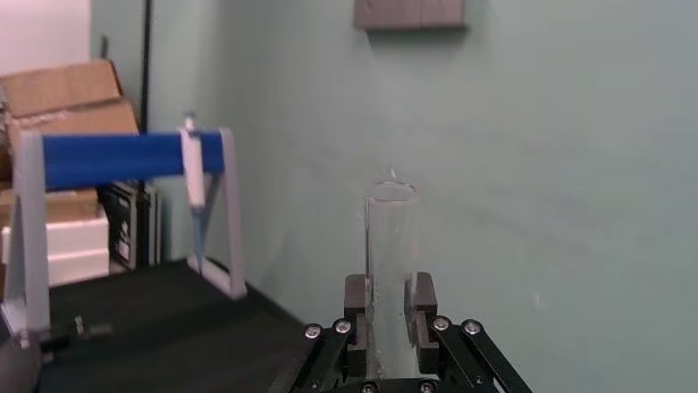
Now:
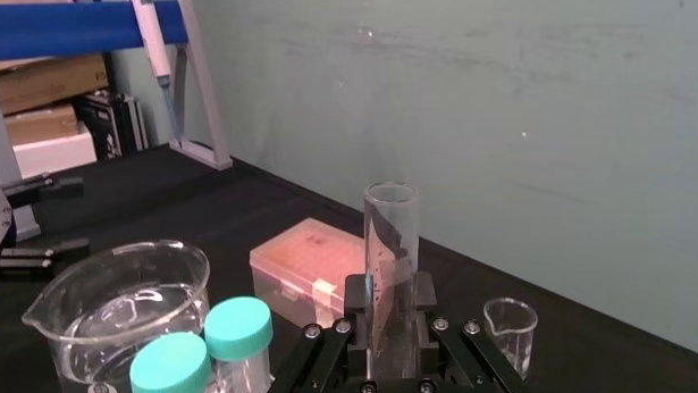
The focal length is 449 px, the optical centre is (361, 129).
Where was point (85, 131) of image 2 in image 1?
[103, 215]
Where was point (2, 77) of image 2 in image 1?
hidden
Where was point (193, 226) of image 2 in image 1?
[205, 367]
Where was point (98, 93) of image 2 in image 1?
[123, 181]
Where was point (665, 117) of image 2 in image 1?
[678, 308]
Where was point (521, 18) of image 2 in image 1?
[537, 187]
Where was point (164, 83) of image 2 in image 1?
[196, 212]
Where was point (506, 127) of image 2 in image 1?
[519, 288]
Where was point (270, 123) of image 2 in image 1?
[285, 239]
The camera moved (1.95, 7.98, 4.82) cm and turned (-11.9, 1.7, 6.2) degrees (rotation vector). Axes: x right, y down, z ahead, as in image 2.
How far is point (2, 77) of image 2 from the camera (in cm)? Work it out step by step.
Same point in image 1: hidden, so can't triangulate
Depth ≈ 150.6 cm
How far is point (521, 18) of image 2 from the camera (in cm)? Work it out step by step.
Same point in image 1: (537, 187)
Lens distortion: small
Corrected for the turn = (537, 187) rotated by (11.9, -1.7, -6.2) degrees = (522, 75)
Disparity in y = 75 − 18 = 57 px
Pixels from centre = 75 − 129 = -54 px
Depth = (focal length × move down − pixels from centre × move ahead) / disparity = (449 × 7.98 − (-54) × 4.82) / 57 = (3583.02 − (-260.28)) / 57 = 3843.3 / 57 = 67.4 cm
